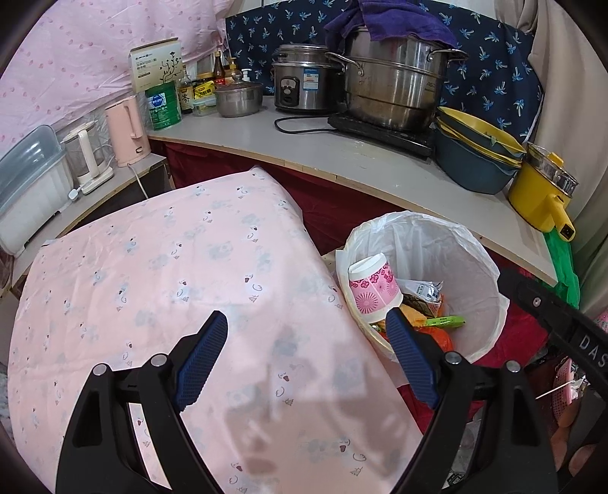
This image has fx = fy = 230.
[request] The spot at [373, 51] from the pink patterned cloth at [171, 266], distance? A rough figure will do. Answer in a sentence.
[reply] The actual distance between the spot at [373, 51] and the pink patterned cloth at [171, 266] is close to 59 cm.
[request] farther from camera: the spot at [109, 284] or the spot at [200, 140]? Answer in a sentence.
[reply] Of the spot at [109, 284] and the spot at [200, 140], the one farther from the camera is the spot at [200, 140].
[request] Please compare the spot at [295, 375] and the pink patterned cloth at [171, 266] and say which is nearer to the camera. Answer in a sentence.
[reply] Of the spot at [295, 375] and the pink patterned cloth at [171, 266], the one in front from the camera's view is the spot at [295, 375].
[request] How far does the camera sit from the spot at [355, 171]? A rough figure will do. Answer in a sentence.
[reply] The distance from the camera to the spot at [355, 171] is 42 cm.
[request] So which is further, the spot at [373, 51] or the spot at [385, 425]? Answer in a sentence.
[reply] Checking the spot at [373, 51] against the spot at [385, 425], the farther from the camera turns out to be the spot at [373, 51].
